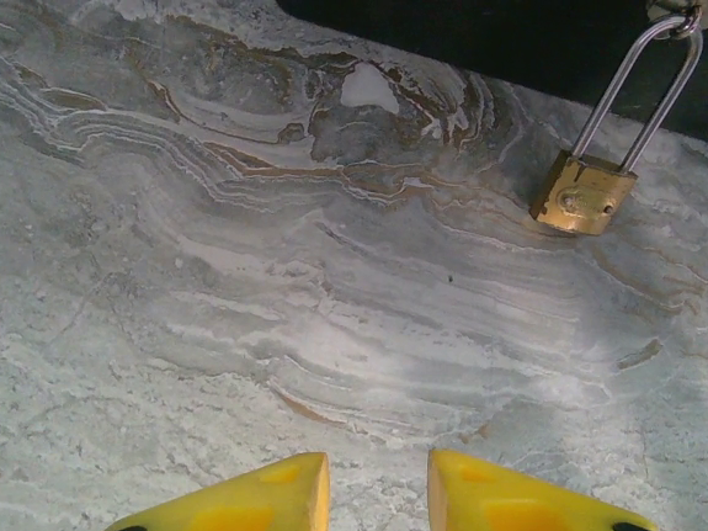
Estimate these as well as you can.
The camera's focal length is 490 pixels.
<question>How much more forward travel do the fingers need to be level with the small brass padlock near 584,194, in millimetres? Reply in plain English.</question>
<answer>Projected onto the approach axis, the distance from the fingertips to the small brass padlock near 584,194 comes to 102 millimetres.</answer>
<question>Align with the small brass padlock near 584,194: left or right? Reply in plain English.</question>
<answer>To center on the small brass padlock near 584,194, the arm must translate right.</answer>
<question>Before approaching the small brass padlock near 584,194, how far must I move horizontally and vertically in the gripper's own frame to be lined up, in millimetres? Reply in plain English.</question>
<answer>The sideways and vertical offset from the gripper's axis to the small brass padlock near 584,194 is 74 millimetres right and 31 millimetres up.</answer>
